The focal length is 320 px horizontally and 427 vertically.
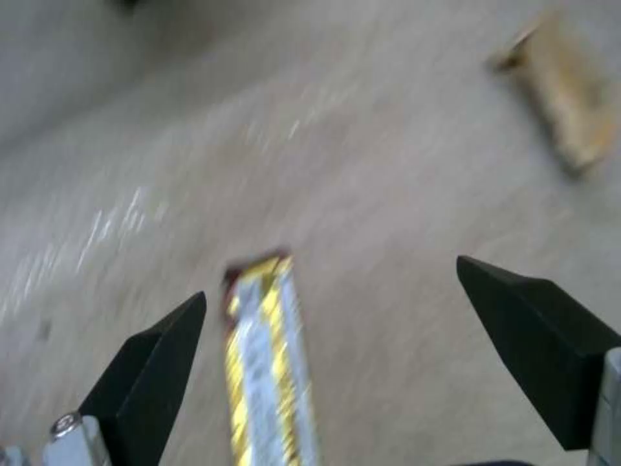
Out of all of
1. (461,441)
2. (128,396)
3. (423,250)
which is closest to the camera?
(128,396)

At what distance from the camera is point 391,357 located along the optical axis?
0.900 ft

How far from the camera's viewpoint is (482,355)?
0.905ft

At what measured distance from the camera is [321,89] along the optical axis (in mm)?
403

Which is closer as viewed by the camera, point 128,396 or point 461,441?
point 128,396

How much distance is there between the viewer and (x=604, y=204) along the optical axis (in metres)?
0.338

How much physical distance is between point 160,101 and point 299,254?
0.235 meters

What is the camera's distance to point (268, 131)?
374 millimetres

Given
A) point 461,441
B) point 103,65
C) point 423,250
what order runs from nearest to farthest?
point 461,441
point 423,250
point 103,65

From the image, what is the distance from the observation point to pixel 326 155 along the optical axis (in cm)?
36.0

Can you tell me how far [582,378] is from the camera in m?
0.074

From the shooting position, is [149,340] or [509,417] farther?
[509,417]

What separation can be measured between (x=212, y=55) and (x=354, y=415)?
1.222ft

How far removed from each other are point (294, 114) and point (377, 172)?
0.115 m

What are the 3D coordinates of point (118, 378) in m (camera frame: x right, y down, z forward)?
(-0.050, 0.029, 0.082)

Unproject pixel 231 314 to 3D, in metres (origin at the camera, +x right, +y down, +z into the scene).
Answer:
(-0.071, 0.057, 0.285)

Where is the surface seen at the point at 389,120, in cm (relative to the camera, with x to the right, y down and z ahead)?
(9.3, -9.9, 38.3)

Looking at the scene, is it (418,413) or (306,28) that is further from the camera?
(306,28)

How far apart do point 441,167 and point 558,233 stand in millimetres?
125

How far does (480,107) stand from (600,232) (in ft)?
0.524

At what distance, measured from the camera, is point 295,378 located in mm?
262

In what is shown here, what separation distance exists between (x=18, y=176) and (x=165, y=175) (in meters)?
0.160

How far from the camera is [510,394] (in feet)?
0.865
